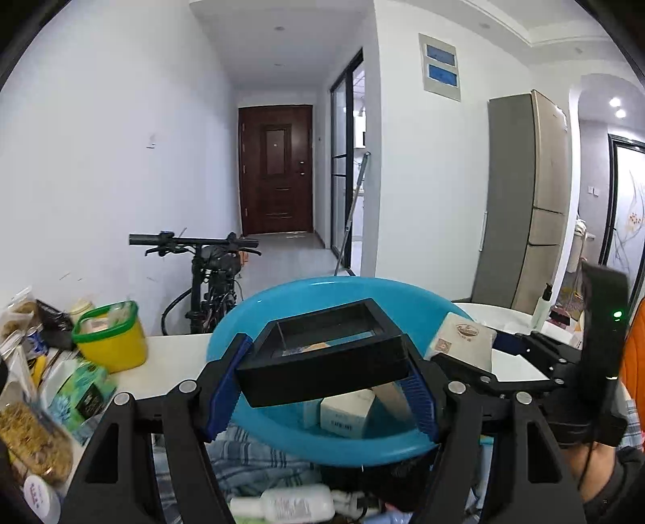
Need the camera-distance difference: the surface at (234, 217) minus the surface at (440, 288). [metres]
1.52 meters.
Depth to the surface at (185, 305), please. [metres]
1.40 meters.
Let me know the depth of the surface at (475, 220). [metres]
1.60 meters.
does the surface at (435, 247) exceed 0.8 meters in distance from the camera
Yep.
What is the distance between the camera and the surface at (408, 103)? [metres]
1.22 meters.
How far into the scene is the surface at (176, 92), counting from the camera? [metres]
1.02 meters.
